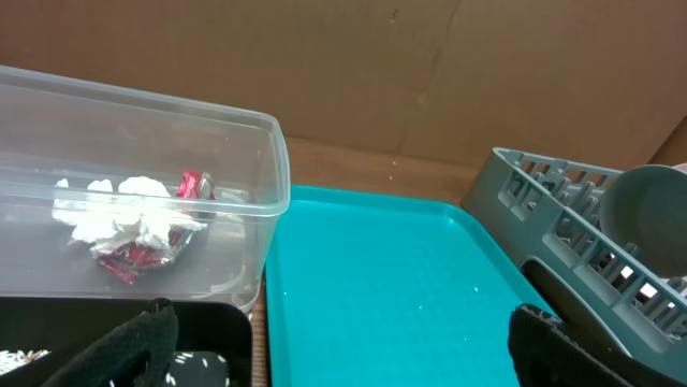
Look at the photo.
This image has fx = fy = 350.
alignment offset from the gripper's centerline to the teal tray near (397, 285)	Right 5.6 centimetres / down 17.1 centimetres
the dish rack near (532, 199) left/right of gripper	Right
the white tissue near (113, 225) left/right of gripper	Left
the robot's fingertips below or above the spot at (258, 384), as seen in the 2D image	Above
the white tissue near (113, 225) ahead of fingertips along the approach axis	11.7 centimetres
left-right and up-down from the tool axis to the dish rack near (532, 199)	Right 24.6 centimetres / down 13.2 centimetres
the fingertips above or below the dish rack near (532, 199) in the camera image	Below
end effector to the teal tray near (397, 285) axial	21.2 centimetres
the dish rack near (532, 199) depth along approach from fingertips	33.3 centimetres
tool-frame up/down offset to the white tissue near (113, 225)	Down 4.2 centimetres
